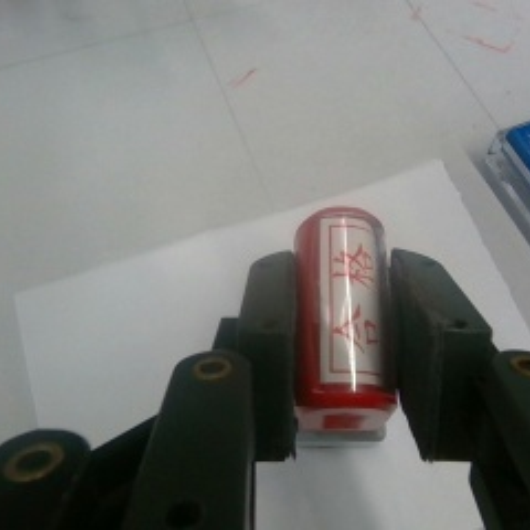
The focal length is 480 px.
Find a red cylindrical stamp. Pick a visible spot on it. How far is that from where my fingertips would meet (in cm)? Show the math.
Where the fingertips would meet: pixel (337, 292), depth ≈ 11.2 cm
Red cylindrical stamp: pixel (347, 403), depth ≈ 8.2 cm
Ahead = object depth - fingertip depth = 8.2 - 11.2 = -3.0 cm
Right of the fingertips ≈ -0.1 cm
Down from the fingertips ≈ 1.7 cm
Distance = √(ahead² + right² + down²) = √((-3.0)² + (-0.1)² + 1.7²) = 3.4 cm
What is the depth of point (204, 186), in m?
0.168
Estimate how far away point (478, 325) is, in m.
0.074
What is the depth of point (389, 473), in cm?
12.9
